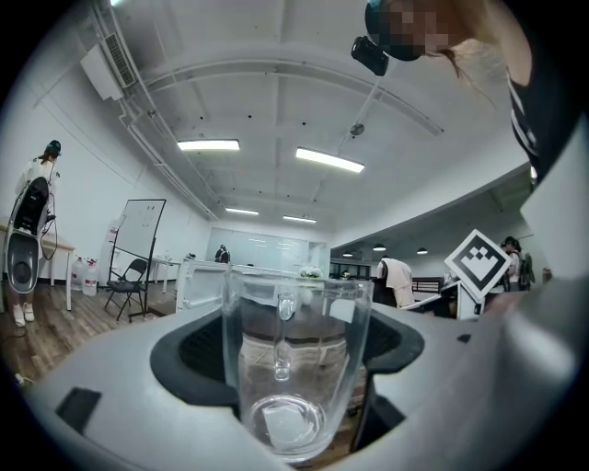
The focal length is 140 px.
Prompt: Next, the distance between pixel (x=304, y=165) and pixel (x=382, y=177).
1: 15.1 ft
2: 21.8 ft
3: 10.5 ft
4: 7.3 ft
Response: 4

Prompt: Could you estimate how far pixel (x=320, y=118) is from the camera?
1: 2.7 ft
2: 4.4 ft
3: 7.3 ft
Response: 3

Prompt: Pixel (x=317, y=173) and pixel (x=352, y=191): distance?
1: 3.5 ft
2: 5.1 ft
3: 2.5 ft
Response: 2

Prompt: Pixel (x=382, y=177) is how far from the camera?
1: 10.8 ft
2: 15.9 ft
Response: 1

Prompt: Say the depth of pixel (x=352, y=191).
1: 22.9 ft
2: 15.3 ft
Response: 2

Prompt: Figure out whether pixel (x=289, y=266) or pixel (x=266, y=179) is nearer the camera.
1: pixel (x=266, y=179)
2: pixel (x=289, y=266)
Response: 1

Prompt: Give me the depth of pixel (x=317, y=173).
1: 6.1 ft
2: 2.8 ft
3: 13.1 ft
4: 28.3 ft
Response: 3

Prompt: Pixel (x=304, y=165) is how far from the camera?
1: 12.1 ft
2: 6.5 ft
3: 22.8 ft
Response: 1

